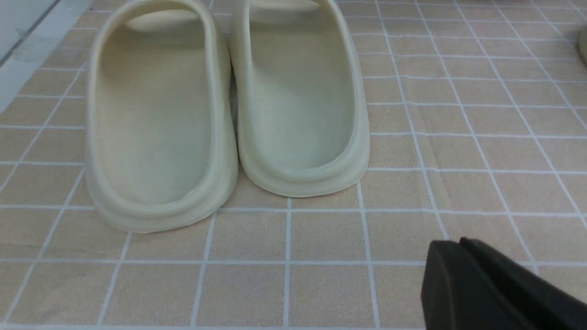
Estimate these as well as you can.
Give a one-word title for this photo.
Pair

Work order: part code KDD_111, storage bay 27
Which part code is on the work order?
KDD_111

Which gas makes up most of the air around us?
Nitrogen

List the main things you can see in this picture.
Two cream objects, tiled surface, dark gripper part

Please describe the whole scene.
Two cream objects with raised, rounded rims sit side by side on a tan tiled surface with pale grout lines. A dark part, probably of the gripper, pokes in at the lower right. Bits of other things are cut off along the top and right edges.

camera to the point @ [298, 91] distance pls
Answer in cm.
33.6 centimeters

